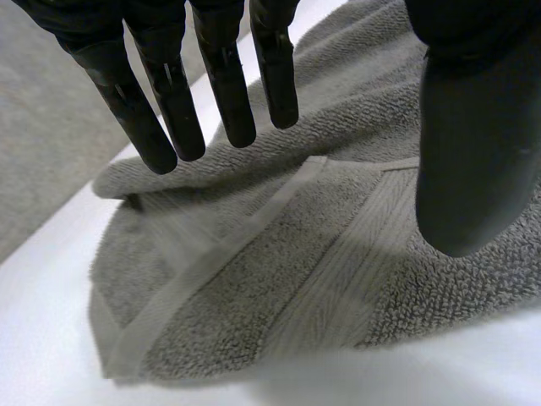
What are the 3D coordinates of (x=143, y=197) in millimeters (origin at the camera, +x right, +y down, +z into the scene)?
(-120, -8, 310)

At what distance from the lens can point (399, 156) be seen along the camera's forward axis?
0.206 m

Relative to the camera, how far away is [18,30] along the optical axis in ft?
1.513

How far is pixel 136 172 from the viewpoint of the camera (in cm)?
28.6

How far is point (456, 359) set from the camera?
0.130m

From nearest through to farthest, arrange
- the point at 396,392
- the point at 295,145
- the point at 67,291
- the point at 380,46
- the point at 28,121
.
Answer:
the point at 396,392 < the point at 295,145 < the point at 380,46 < the point at 67,291 < the point at 28,121

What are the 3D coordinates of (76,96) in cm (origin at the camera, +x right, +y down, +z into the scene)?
(-30.9, -17.3, 52.1)

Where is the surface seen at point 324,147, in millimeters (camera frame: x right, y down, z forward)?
(38, -42, 238)

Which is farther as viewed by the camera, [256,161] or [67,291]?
[67,291]

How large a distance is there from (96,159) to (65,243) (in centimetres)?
18.2

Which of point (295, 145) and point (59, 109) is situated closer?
point (295, 145)

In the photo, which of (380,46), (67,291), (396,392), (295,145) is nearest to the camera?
(396,392)

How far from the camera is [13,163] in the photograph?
48.3cm

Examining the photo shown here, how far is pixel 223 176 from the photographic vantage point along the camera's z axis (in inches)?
10.25

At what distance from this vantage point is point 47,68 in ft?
1.608

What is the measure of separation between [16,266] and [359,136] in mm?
492

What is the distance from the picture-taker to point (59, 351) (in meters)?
0.280

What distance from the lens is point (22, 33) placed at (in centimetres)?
46.5

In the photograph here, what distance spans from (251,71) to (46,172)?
0.361 meters

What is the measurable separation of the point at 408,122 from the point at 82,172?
521 mm

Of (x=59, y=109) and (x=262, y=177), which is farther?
(x=59, y=109)

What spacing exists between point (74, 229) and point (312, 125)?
371mm

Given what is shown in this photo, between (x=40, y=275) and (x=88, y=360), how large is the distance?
20.7 cm
